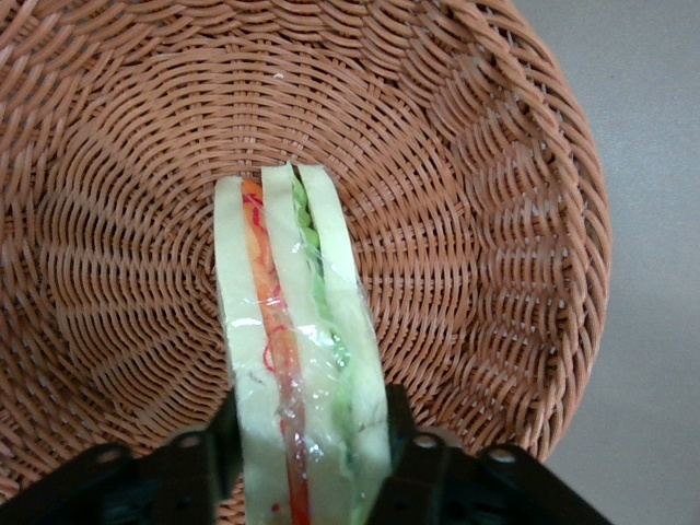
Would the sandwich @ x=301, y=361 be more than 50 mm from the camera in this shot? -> Yes.
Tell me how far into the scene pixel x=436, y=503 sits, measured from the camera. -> 85 mm.
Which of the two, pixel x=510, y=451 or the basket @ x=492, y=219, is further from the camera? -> The basket @ x=492, y=219.
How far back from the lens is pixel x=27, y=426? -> 200 mm.
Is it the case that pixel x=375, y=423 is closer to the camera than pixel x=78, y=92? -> Yes.
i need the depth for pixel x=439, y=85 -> 173 mm.
